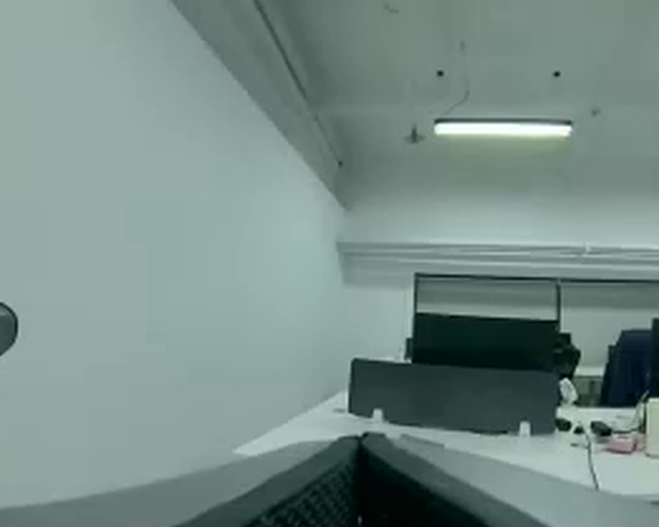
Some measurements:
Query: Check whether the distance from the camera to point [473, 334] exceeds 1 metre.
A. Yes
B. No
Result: A
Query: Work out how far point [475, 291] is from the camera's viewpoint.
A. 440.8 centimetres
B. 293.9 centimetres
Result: A
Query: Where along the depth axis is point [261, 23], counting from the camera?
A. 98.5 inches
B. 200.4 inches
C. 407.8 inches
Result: A
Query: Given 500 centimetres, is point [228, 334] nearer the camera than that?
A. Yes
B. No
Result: A
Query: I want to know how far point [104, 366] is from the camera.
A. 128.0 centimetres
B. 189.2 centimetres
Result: A
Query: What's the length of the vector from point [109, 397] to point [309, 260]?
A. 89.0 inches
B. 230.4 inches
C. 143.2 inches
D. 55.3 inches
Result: A
